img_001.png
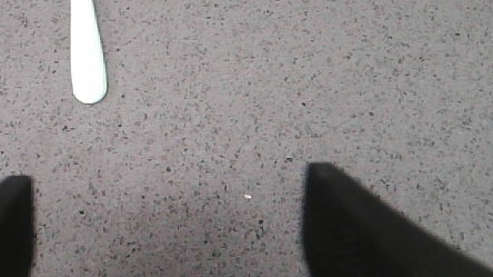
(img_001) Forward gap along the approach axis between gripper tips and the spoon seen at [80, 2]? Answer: ~0.253 m
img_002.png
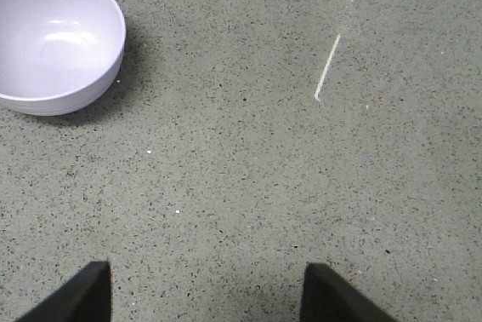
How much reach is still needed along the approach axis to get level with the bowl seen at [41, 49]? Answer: ~0.305 m
